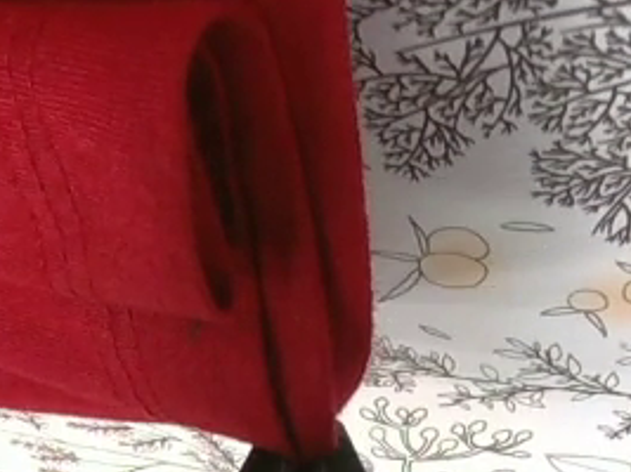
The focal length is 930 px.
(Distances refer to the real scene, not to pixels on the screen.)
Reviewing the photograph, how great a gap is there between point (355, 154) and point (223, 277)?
0.024 meters

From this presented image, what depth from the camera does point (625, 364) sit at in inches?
6.37

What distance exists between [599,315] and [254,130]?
7.0cm

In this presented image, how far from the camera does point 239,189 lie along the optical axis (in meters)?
0.122

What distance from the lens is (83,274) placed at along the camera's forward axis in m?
0.127

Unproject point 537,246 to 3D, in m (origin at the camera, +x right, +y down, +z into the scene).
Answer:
(0.034, 0.002, 0.144)

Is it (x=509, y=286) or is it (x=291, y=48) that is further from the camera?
(x=509, y=286)

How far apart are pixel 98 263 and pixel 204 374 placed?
0.91 inches

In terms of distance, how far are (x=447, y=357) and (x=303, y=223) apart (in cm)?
5.9

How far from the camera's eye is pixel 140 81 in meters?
0.111

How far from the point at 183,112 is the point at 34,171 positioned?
23 millimetres

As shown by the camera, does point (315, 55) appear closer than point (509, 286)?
Yes

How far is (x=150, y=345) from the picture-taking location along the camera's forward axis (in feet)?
0.446

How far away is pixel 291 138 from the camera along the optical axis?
0.392 ft

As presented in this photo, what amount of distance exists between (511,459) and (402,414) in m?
0.027

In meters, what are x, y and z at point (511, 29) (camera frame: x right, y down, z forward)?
(0.024, -0.025, 0.117)

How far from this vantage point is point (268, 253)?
0.126 m

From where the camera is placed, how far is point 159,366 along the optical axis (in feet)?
0.449

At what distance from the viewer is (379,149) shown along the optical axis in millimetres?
136

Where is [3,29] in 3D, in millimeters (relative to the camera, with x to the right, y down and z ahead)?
(-39, -26, 119)
